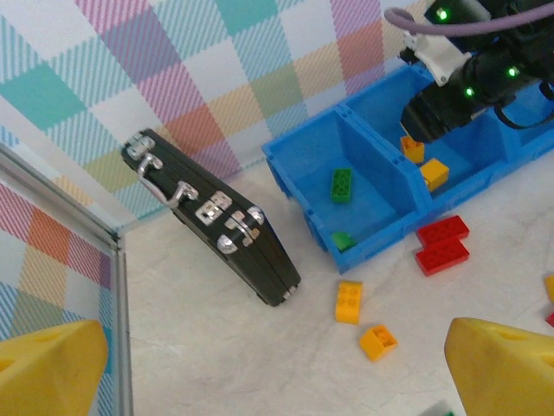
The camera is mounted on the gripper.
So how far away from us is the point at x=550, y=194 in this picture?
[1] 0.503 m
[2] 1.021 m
1
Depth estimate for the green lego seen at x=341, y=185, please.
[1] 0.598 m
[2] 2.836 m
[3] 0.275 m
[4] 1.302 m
1
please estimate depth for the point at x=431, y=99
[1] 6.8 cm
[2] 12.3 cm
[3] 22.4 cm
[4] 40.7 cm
4
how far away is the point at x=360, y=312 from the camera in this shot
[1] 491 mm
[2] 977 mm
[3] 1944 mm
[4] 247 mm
1
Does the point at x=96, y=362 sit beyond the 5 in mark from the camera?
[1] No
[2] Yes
1
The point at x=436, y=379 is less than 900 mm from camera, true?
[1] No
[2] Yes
2
